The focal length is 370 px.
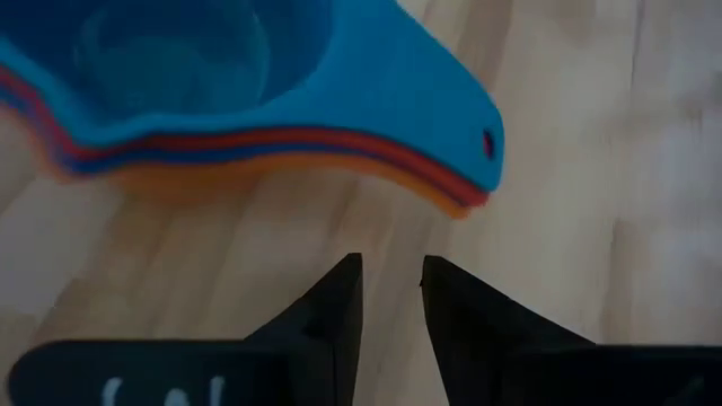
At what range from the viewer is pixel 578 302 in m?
0.192

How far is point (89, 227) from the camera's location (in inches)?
4.19

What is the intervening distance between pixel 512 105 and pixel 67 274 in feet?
0.673

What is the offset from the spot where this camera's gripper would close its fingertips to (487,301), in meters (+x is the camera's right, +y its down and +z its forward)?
(0.015, 0.000, -0.037)

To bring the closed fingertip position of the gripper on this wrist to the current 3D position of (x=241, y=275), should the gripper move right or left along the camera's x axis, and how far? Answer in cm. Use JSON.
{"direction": "left", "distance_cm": 5.1}

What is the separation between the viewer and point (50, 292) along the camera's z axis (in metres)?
0.100

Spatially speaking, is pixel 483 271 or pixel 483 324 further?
pixel 483 271

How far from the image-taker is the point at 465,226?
0.551ft

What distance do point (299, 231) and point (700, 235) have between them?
29.7 cm

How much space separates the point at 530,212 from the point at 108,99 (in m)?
0.185

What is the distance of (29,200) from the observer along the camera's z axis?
102 mm

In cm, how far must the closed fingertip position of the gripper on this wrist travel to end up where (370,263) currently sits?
3.5

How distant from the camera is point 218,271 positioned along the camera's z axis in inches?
4.70

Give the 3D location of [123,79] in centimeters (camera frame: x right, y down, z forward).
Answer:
(-7.3, -3.9, 11.1)

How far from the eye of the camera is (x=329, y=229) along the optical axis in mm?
139

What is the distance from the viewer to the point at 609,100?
0.243 m

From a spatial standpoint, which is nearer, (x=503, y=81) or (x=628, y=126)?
(x=503, y=81)

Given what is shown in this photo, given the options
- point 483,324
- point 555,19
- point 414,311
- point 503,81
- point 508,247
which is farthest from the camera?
point 555,19

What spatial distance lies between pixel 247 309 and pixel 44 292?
0.180 feet

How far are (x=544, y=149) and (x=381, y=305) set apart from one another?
0.132 metres

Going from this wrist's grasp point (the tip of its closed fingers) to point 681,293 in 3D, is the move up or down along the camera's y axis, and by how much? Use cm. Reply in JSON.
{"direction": "down", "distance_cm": 3.9}

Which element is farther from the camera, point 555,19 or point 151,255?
point 555,19

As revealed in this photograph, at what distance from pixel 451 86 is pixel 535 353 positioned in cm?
7.1

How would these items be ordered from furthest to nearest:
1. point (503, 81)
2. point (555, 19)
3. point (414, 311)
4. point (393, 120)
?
point (555, 19) > point (503, 81) > point (414, 311) > point (393, 120)

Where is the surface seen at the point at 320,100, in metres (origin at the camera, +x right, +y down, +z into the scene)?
(-0.009, -0.022, 0.076)

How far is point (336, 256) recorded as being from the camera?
5.44 inches

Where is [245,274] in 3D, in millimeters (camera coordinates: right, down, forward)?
(-40, 23, 123)
